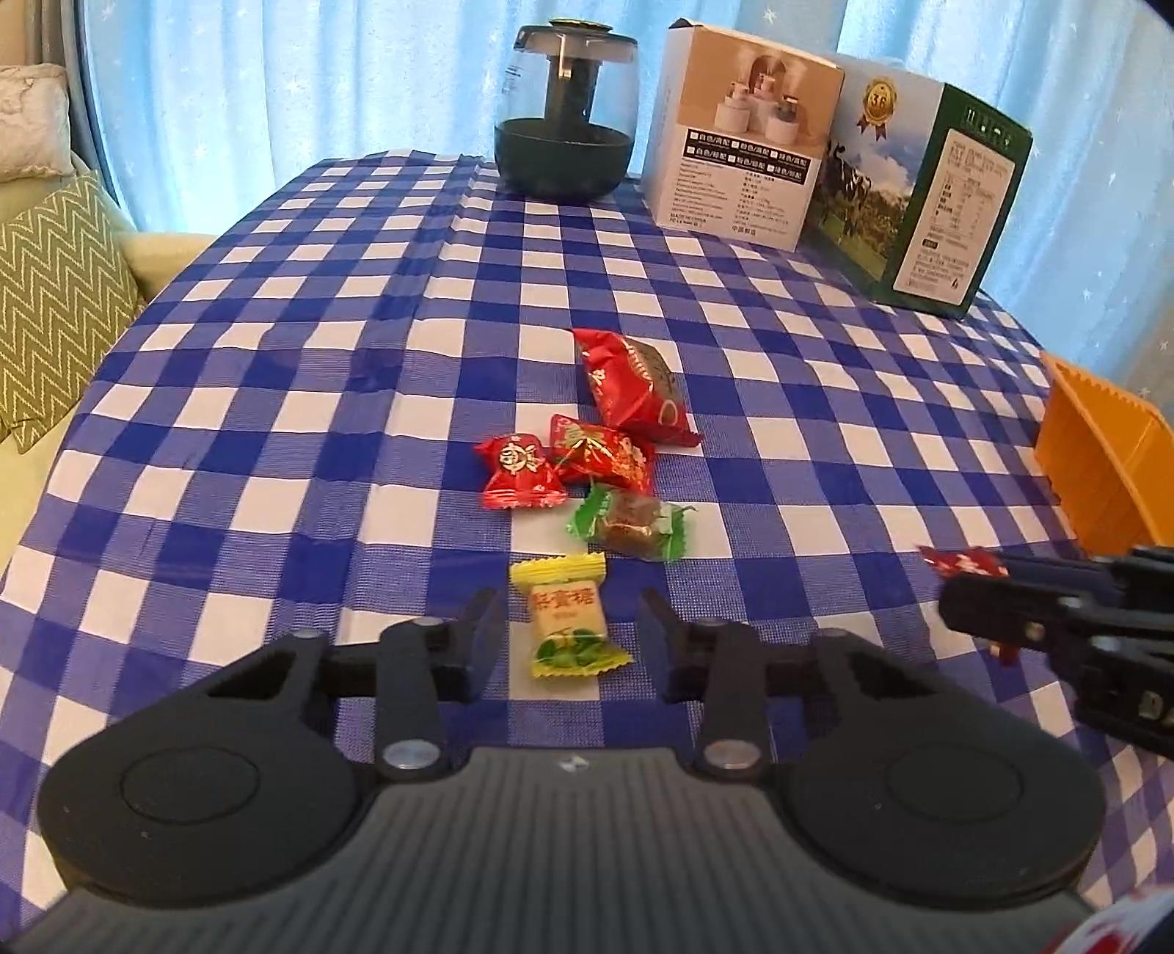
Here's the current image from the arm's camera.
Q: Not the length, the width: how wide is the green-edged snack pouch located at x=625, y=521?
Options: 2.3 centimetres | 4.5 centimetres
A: 2.3 centimetres
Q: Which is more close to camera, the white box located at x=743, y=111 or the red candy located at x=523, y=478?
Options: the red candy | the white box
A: the red candy
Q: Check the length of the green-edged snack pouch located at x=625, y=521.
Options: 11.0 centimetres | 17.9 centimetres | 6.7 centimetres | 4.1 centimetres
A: 4.1 centimetres
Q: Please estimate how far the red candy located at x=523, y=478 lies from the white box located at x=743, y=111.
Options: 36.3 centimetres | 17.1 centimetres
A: 36.3 centimetres
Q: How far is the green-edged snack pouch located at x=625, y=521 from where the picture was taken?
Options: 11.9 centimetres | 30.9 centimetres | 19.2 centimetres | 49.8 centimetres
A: 19.2 centimetres
